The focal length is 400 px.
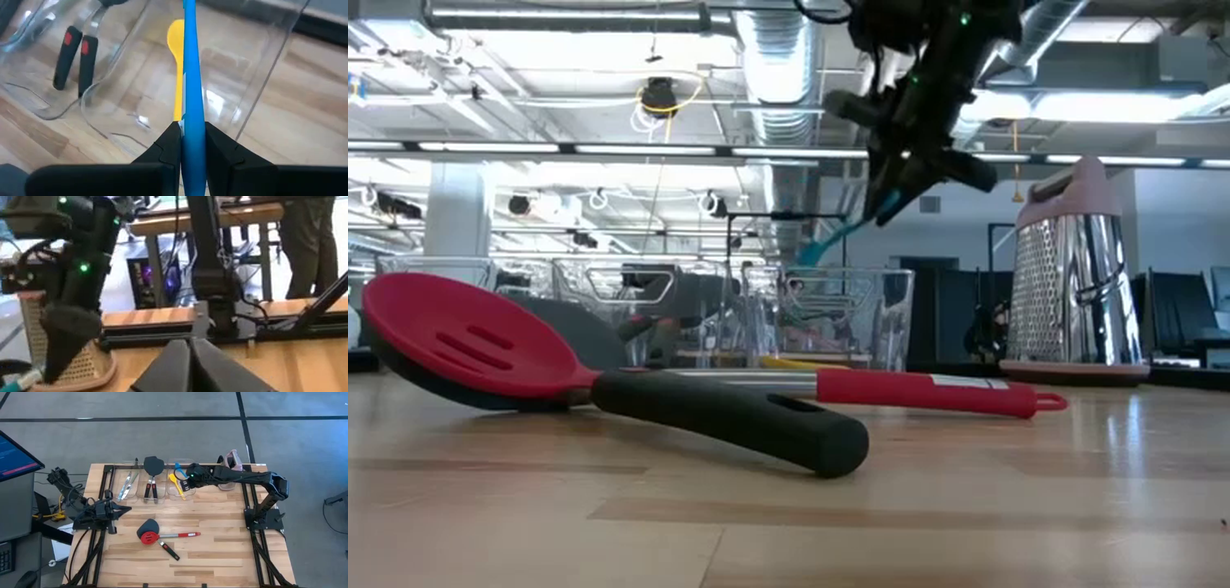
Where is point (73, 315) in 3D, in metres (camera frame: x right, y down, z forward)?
(-0.105, 0.022, 0.413)

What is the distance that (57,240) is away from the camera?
1.331 ft

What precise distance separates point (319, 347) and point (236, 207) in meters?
1.34

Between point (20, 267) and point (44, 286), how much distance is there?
0.107 ft

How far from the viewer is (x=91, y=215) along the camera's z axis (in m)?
0.41

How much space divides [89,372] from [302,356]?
378 mm

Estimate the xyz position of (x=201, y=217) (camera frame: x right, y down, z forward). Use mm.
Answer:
(46, -133, 702)

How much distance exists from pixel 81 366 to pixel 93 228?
0.36 metres

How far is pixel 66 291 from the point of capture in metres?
0.42

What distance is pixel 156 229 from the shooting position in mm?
2018

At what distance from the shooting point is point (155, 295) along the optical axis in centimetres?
221.4

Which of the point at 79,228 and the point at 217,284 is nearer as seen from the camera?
the point at 79,228

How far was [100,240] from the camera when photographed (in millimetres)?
425

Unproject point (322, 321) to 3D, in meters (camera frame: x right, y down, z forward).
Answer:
(0.284, 0.053, 0.787)

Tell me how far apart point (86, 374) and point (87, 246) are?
35.2 cm

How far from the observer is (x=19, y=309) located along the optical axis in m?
3.52

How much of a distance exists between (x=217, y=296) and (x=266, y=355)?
0.467 ft

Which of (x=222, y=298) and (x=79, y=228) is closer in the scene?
(x=79, y=228)

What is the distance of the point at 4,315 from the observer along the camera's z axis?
340.6 cm

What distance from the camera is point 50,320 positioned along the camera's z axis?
1.340 ft
